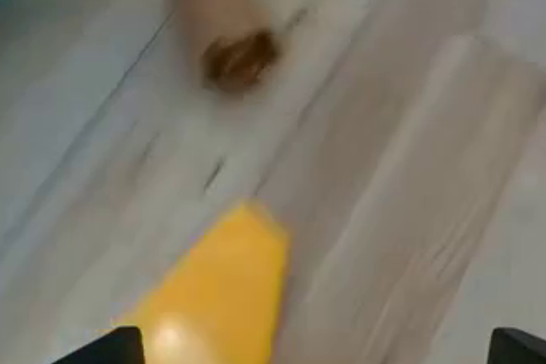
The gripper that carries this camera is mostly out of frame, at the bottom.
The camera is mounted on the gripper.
<question>Before grasping the small brick seen at (x=212, y=348), should you move the gripper right? (yes/no)</question>
<answer>No</answer>
<question>Along the gripper's forward direction, how far do the fingertips have left to the small brick seen at (x=212, y=348)? Use inches. Just the number.</question>
<answer>1</answer>
